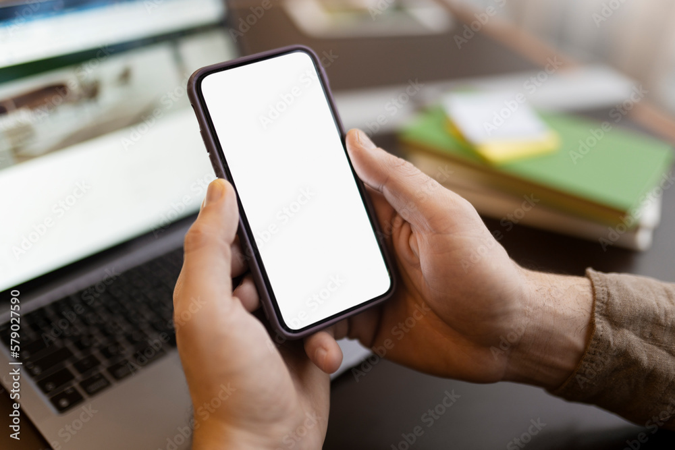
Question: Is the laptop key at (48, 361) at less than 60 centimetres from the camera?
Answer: Yes

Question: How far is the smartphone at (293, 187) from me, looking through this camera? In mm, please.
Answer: About 360 millimetres

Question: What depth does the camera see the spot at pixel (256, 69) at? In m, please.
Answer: About 0.355 metres

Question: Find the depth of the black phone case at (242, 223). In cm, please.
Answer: About 34.5 centimetres

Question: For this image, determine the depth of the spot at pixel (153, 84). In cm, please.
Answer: About 45.2 centimetres

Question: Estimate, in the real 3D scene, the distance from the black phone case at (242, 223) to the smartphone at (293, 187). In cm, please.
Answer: About 3.6 centimetres

